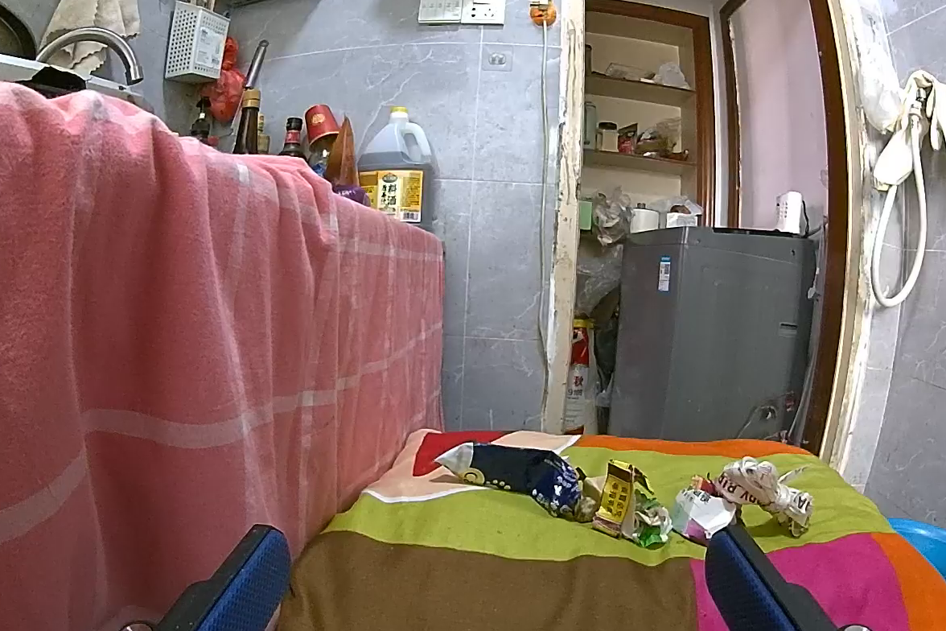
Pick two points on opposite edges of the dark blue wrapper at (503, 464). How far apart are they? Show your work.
True span ≈ 11.2 cm
Opposite edges: (456, 447), (586, 496)
Span in the image = √((586 - 456)² + (496 - 447)²) = 139 px
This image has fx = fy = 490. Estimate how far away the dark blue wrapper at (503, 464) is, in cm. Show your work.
Distance from the camera = focal length · true span / span in the image = 490 · 11.2 / 139 = 39.5 cm
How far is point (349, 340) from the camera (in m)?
0.366
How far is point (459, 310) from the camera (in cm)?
91.7
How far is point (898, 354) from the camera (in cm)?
88.0
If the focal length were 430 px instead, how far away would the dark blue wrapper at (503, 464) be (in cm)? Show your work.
Distance from the camera = focal length · true span / span in the image = 430 · 11.2 / 139 = 34.6 cm
